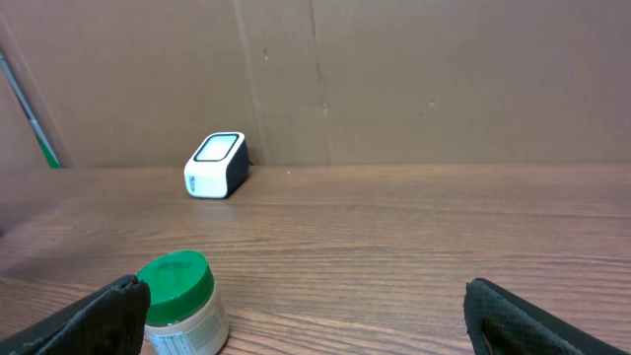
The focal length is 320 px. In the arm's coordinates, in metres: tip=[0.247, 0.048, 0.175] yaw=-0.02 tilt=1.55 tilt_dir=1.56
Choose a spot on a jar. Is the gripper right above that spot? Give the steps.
Jar: at (187, 317)
Spot straight below the gripper: below the image
Offset right in the image ~ -0.119 m
Offset up in the image ~ 0.112 m
Image right, in the arm's axes = (cos(yaw), sin(yaw)) = (cos(-0.02), sin(-0.02)) = (1.000, -0.020)
Image up, in the arm's axes = (-sin(yaw), cos(yaw)) = (0.020, 1.000)
Move = offset right * image right + offset up * image up = -0.119 * (1.000, -0.020) + 0.112 * (0.020, 1.000) = (-0.117, 0.114) m
Target = tip + move = (0.247, 0.048) + (-0.117, 0.114) = (0.130, 0.162) m
Length of the move = sqrt((-0.117)**2 + 0.114**2) = 0.163 m
Lined up (within 0.02 m)? 0.163 >= 0.02, so no
